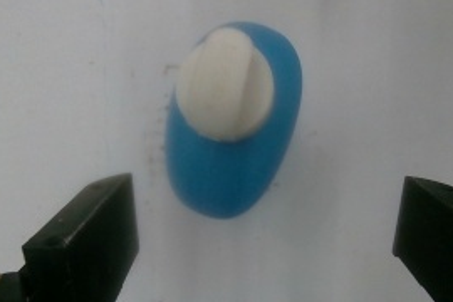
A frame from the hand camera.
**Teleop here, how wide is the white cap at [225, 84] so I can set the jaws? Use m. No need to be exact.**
About 0.03 meters.

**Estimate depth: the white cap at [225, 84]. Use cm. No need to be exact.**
About 11 centimeters.

